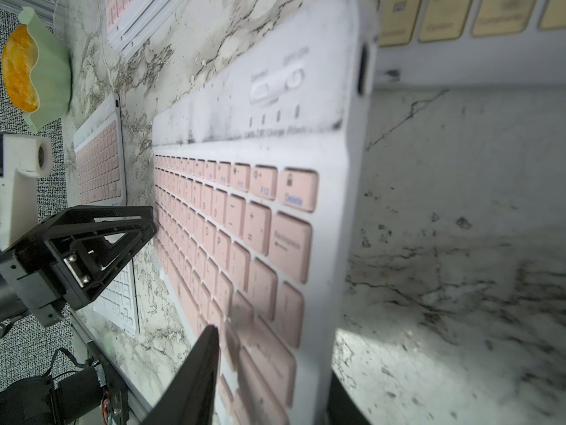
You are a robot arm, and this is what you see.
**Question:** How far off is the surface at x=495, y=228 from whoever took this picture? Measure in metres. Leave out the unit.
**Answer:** 0.097

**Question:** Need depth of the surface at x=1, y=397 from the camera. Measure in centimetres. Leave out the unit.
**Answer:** 30.2

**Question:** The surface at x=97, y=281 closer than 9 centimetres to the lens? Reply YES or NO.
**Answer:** NO

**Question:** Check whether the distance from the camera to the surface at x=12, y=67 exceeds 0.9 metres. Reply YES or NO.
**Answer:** NO

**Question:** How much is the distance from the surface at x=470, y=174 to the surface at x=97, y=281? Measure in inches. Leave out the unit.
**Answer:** 10.3

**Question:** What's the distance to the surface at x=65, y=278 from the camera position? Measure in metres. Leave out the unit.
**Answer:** 0.176

